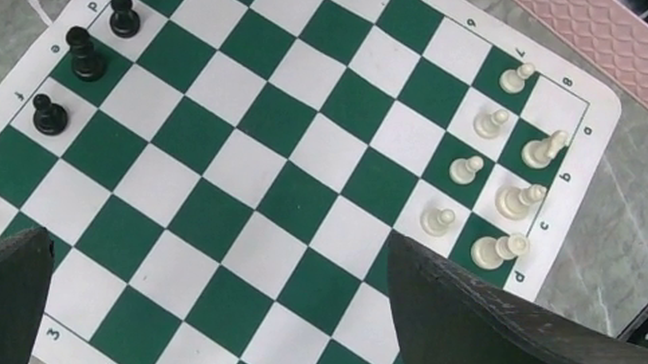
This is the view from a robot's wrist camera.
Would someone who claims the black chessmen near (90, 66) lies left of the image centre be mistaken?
No.
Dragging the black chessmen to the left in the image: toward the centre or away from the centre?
Away from the centre.
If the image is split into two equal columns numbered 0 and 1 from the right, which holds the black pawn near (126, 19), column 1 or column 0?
Column 1.
